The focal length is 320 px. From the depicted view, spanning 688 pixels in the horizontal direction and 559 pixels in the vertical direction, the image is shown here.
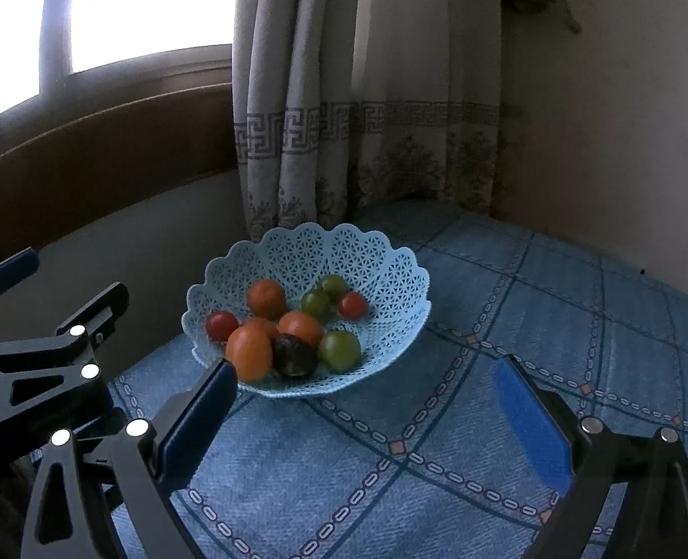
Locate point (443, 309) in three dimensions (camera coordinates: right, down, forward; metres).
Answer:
(0.102, 0.032, 0.315)

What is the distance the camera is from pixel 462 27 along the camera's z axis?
47.2 centimetres

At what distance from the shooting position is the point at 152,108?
26.0cm

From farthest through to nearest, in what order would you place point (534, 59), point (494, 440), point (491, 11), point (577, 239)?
point (577, 239), point (534, 59), point (491, 11), point (494, 440)

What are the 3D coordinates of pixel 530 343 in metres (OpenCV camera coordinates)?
(0.181, 0.065, 0.269)

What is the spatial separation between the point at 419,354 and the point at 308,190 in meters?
0.207

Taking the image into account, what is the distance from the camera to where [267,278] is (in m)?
0.309

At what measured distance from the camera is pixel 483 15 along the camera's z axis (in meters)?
0.474

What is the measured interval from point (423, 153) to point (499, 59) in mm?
345

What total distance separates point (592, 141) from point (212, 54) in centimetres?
110.2

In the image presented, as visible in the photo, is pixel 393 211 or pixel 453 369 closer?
pixel 453 369

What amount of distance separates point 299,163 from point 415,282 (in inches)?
6.62

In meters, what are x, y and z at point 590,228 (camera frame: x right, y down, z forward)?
(0.870, -0.172, 0.865)

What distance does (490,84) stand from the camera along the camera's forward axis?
0.578 m

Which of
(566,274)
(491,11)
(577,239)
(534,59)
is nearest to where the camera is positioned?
(566,274)

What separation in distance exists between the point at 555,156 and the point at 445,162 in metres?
0.621

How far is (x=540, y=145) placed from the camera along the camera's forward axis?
2.869 feet

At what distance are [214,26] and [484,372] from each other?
1.893 feet

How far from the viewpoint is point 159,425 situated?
6.7 centimetres

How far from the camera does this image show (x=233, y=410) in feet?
0.751

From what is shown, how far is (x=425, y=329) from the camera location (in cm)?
29.6

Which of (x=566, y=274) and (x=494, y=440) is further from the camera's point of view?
(x=566, y=274)

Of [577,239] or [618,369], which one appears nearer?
[618,369]
